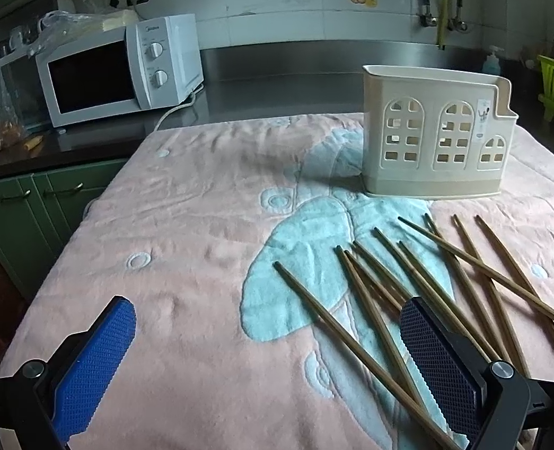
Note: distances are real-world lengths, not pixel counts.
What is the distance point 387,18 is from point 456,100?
35.96 inches

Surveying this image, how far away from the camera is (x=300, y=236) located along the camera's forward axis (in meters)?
0.323

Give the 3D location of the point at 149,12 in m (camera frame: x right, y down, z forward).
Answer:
(-0.445, -0.738, 0.903)

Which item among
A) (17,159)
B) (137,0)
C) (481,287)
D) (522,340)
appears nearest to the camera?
(522,340)

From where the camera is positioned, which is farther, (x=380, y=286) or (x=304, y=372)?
(x=380, y=286)

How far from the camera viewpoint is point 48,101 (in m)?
0.741

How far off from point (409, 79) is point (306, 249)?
7.77 inches

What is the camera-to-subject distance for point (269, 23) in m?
0.960

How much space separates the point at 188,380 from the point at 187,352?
0.94 inches

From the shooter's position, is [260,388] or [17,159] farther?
[17,159]

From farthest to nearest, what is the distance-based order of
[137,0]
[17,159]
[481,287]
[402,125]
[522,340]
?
[137,0] > [17,159] > [402,125] > [481,287] > [522,340]

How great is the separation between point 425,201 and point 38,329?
43.2 cm

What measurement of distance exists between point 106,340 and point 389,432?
0.571 feet

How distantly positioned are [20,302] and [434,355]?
1.414 m

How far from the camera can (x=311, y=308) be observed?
25.3 centimetres

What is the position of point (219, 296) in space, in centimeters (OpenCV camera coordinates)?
(-4.8, 6.0, 26.8)

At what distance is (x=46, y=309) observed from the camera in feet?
0.825

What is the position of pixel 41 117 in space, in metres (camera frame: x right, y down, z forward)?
(-0.790, -0.348, 0.843)

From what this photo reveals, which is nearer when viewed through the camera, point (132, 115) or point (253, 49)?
point (132, 115)

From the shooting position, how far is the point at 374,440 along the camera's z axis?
0.164m

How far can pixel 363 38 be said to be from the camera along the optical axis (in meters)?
0.994

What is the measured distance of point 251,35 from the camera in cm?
98.5

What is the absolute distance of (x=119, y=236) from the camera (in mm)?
339
